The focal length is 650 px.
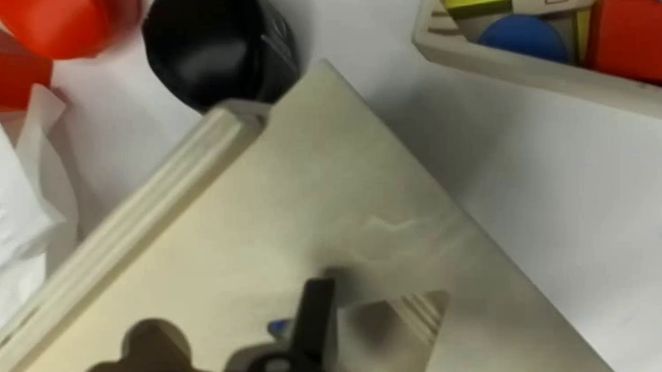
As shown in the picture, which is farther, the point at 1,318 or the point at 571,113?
the point at 571,113

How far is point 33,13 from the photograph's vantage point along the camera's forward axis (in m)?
0.271

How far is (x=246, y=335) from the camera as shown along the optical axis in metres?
0.168

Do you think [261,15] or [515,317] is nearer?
[515,317]

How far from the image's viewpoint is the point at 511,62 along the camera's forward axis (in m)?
0.221

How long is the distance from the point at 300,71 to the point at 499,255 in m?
0.167

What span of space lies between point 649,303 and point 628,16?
124 mm

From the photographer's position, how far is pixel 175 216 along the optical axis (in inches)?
6.45

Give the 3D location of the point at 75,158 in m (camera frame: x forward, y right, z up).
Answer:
(0.323, -0.120, 0.012)

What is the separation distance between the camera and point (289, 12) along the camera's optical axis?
294mm

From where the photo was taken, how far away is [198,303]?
0.554ft

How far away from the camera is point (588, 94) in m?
0.244

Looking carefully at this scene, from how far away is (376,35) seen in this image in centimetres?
28.6

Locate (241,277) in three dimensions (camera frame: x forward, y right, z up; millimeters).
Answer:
(166, -22, -23)

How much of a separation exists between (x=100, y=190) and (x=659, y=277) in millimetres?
258

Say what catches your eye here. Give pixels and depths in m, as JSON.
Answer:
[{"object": "shape sorter", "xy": [240, 262], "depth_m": 0.165}, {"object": "wooden tray", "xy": [596, 88], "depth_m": 0.220}]

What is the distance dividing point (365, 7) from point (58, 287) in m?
0.179

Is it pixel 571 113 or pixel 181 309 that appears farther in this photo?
pixel 571 113
